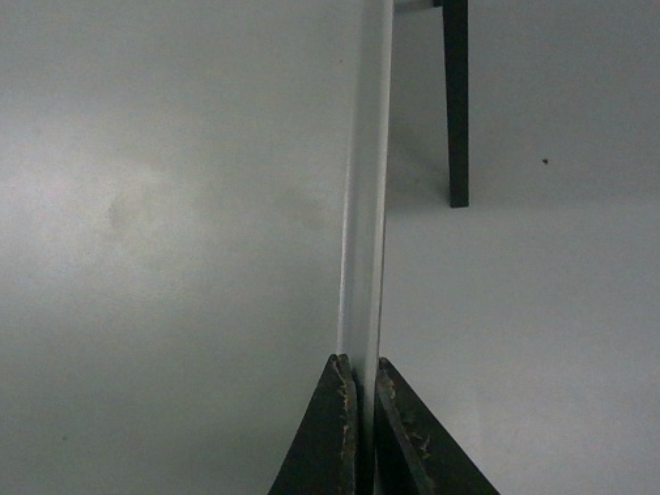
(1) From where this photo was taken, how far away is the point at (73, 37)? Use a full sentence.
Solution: The point at (73, 37) appears at a camera distance of 13.1 cm.
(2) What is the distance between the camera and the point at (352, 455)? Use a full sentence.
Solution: The point at (352, 455) appears at a camera distance of 7.2 cm.
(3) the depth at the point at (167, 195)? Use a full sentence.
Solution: Relative to the camera, the point at (167, 195) sits at a depth of 11.8 cm.
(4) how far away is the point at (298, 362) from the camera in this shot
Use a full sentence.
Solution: From where the picture was taken, the point at (298, 362) is about 10.7 cm away.
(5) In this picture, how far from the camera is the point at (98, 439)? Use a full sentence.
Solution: The camera depth at the point at (98, 439) is 10.7 cm.
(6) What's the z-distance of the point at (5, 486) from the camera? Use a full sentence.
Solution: The point at (5, 486) sits 10.8 cm from the camera.
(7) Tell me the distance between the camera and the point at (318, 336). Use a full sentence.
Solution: In camera coordinates, the point at (318, 336) has a depth of 10.7 cm.
